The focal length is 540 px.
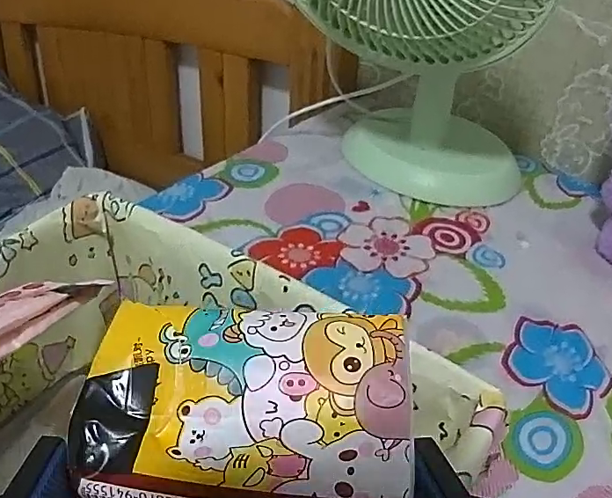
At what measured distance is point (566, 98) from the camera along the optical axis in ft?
1.630

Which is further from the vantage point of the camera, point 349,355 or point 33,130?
point 33,130

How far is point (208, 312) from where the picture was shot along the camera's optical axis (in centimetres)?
12.4

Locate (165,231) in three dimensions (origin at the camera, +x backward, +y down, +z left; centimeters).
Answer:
(-21.4, -0.7, 5.6)

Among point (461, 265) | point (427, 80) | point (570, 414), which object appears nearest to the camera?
point (570, 414)

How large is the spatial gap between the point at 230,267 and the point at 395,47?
0.813ft

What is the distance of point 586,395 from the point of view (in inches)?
11.19

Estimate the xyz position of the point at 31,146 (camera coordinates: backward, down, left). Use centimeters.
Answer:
(-80.7, -18.1, 44.9)

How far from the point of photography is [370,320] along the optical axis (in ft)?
0.402

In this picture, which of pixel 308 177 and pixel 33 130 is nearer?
pixel 308 177

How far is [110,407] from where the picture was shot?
108 mm

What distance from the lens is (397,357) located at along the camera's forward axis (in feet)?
0.378

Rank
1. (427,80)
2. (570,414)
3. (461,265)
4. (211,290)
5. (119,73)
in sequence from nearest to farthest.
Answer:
1. (211,290)
2. (570,414)
3. (461,265)
4. (427,80)
5. (119,73)

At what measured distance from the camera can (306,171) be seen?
466 millimetres

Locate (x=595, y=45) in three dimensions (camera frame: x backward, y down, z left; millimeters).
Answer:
(-452, -204, -288)

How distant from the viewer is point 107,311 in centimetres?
24.9

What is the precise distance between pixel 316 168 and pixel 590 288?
9.84 inches

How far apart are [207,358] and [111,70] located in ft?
2.799

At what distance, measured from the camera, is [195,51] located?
0.752m

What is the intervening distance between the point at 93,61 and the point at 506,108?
0.682 metres

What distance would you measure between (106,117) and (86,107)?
0.200ft

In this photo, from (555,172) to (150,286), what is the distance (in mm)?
445

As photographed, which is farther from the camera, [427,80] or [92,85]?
[92,85]
